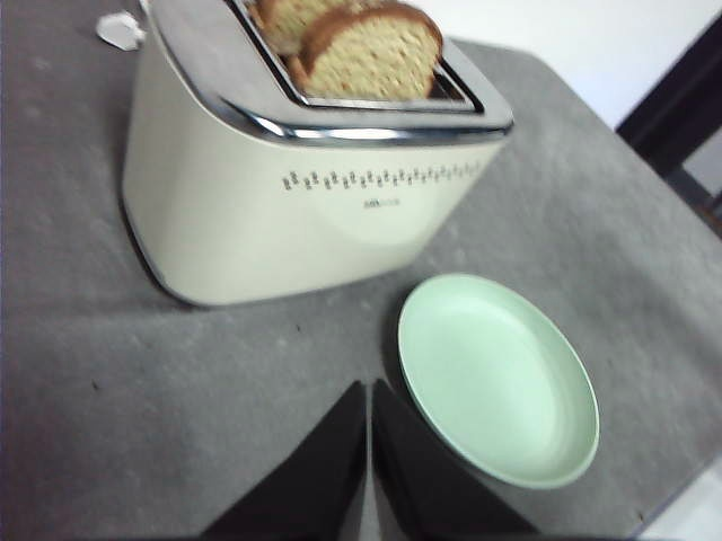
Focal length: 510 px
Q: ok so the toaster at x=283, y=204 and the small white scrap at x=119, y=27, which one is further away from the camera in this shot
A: the small white scrap
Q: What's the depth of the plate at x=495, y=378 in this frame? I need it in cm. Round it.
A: 47 cm
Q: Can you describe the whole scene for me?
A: A cream toaster with a shiny metal top stands on a dark grey surface, with slices of bread sticking out of it. An empty pale green plate lies in front of it to the right, and a small white object sits behind the toaster at the upper left. Dark gripper fingers reach in from the bottom edge, and part of a dark object shows at the upper right.
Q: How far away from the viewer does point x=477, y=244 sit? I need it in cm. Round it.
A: 60 cm
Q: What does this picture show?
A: A cream-coloured toaster with bread in its slots stands on a dark grey surface beside an empty pale green plate, with dark gripper fingers at the bottom edge.
